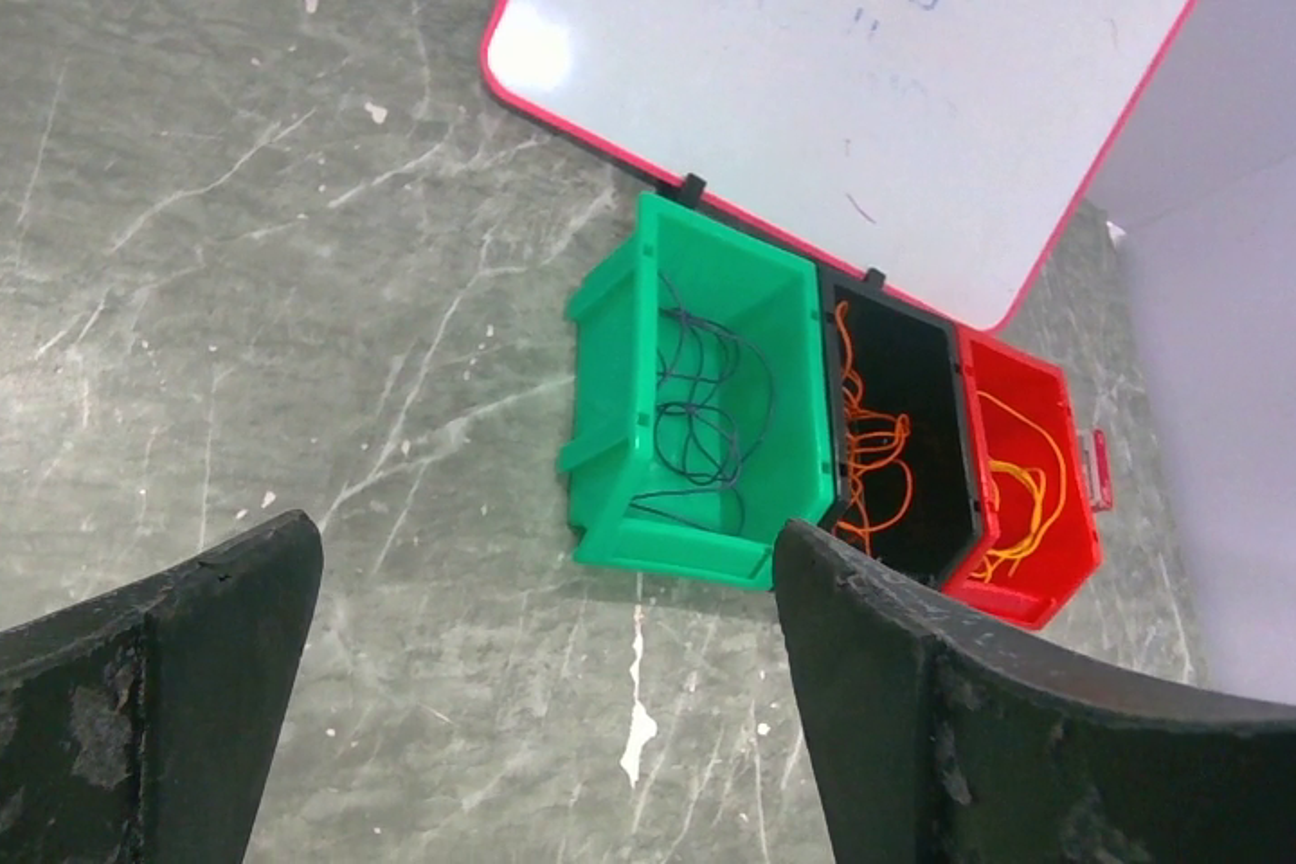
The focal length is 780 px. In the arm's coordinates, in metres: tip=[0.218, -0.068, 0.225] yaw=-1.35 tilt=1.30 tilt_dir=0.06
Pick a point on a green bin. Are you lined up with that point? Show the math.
Green bin: pixel (697, 306)
Where the gripper would land if lowered straight down: (301, 639)
Gap right in the image ≈ 0.197 m
Gap up in the image ≈ 0.205 m
Image right, in the arm's axes = (cos(yaw), sin(yaw)) = (cos(-1.35), sin(-1.35)) = (0.219, -0.976)
Image up, in the arm's axes = (-sin(yaw), cos(yaw)) = (0.976, 0.219)
Move = gap right · image right + gap up · image up = 0.197 · (0.219, -0.976) + 0.205 · (0.976, 0.219) = (0.243, -0.147) m
Target = tip + move = (0.218, -0.068) + (0.243, -0.147) = (0.461, -0.215) m
Length of the move = √(0.243² + (-0.147)²) = 0.284 m
Lined up (within 0.02 m)? 0.284 ≥ 0.02, so no
